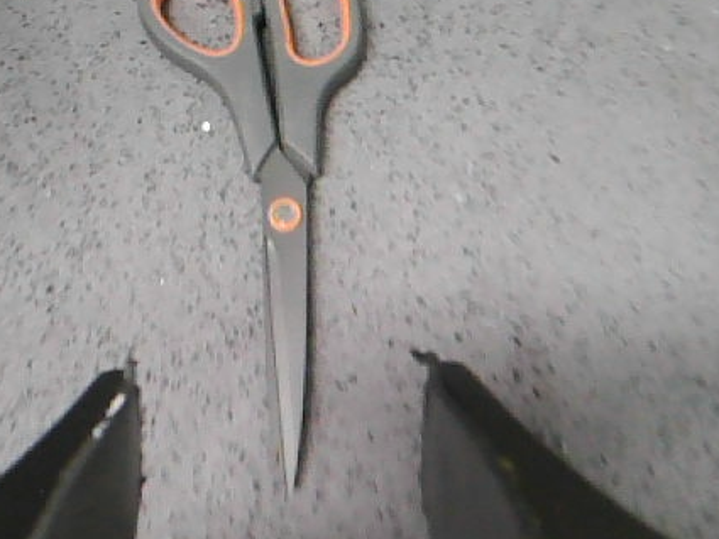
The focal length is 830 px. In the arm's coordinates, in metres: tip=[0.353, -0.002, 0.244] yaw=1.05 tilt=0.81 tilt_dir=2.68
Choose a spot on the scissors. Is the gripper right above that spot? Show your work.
Scissors: pixel (278, 98)
Spot straight below the gripper: (317, 513)
Offset right in the image ≈ -0.007 m
Offset up in the image ≈ 0.131 m
Image right, in the arm's axes = (cos(yaw), sin(yaw)) = (cos(1.05), sin(1.05)) = (0.498, 0.867)
Image up, in the arm's axes = (-sin(yaw), cos(yaw)) = (-0.867, 0.498)
Move = offset right * image right + offset up * image up = -0.007 * (0.498, 0.867) + 0.131 * (-0.867, 0.498) = (-0.117, 0.059) m
Target = tip + move = (0.353, -0.002) + (-0.117, 0.059) = (0.236, 0.057) m
Length of the move = sqrt((-0.117)^2 + 0.059^2) = 0.131 m
Lined up (within 0.02 m)? 0.131 >= 0.02, so no
